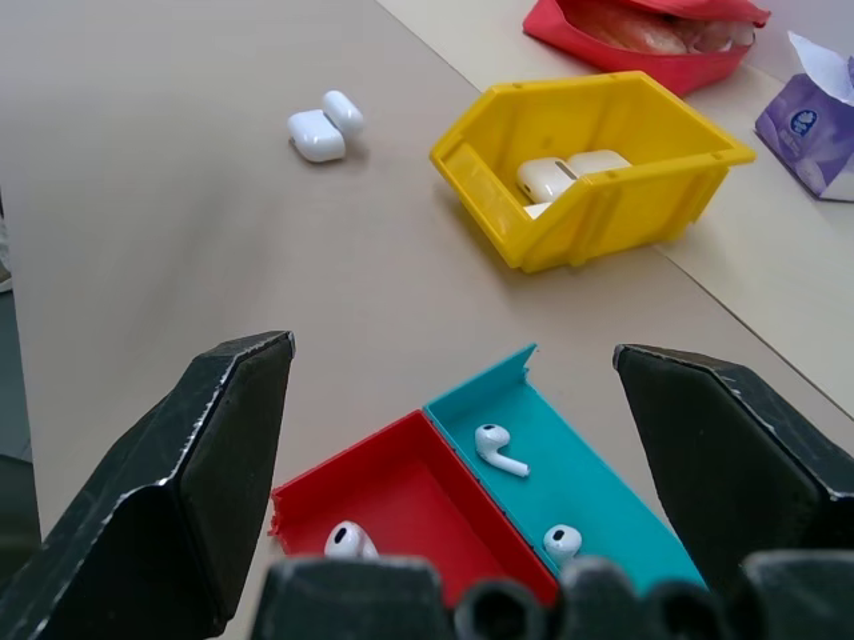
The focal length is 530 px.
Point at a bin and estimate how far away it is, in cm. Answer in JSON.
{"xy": [587, 222], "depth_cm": 30.2}
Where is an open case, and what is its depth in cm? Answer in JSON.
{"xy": [326, 126], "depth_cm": 38.6}
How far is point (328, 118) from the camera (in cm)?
39.5
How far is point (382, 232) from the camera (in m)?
0.35
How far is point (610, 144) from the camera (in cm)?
41.5
